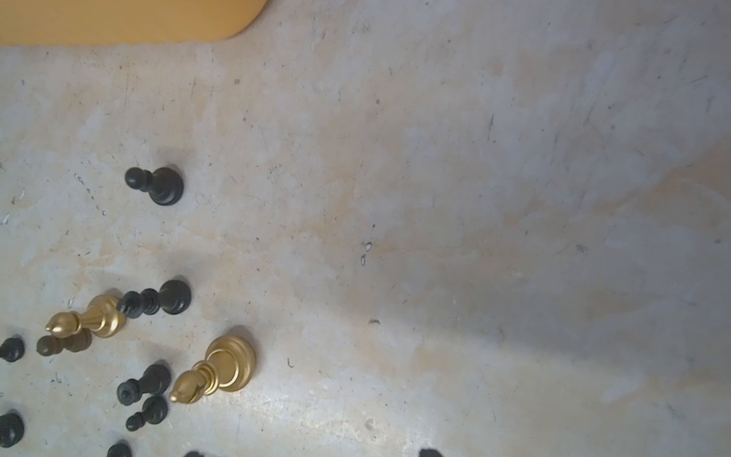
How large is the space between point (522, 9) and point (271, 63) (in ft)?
0.41

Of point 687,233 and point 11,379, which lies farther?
point 11,379

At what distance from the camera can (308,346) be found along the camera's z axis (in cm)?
18.8

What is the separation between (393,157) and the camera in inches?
7.38

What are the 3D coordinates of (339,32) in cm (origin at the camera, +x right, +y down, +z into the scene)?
(-1.6, -9.6, 19.2)

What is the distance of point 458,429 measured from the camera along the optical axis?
179mm

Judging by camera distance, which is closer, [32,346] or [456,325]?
[456,325]

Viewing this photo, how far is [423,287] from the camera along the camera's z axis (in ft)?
0.60

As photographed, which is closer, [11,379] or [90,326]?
[90,326]

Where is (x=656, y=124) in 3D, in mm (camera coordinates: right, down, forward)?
(124, -41, 178)

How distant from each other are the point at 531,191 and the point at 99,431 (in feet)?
0.93

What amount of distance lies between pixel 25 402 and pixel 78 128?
7.02 inches

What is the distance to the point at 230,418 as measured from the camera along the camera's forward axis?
0.623 feet

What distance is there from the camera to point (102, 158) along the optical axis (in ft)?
0.67

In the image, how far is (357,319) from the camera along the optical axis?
18.6 centimetres

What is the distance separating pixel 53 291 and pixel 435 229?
0.24 meters

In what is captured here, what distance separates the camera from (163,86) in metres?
0.20

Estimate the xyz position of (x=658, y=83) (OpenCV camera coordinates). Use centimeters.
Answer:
(12.5, -5.8, 17.9)

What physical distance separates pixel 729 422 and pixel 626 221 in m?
0.09

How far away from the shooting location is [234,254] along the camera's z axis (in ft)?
0.64

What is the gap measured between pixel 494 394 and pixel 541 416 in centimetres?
2.2
